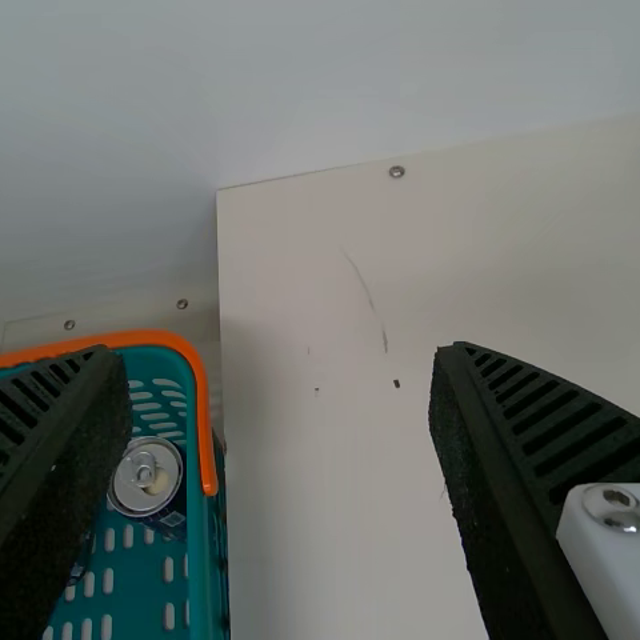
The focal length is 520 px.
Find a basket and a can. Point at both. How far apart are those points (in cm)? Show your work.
Basket: at (150, 587), depth ≈ 45.2 cm
Can: at (147, 492), depth ≈ 34.3 cm
Gap in the image plane ≈ 12.6 cm
Depth gap = 45.2 - 34.3 = 10.9 cm
Straight-line distance = sqrt(gap in the image plane^2 + depth gap^2) = sqrt(12.6^2 + 10.9^2) = 16.7 cm
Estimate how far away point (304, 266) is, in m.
0.436
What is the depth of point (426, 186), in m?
0.462
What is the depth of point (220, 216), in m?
0.476
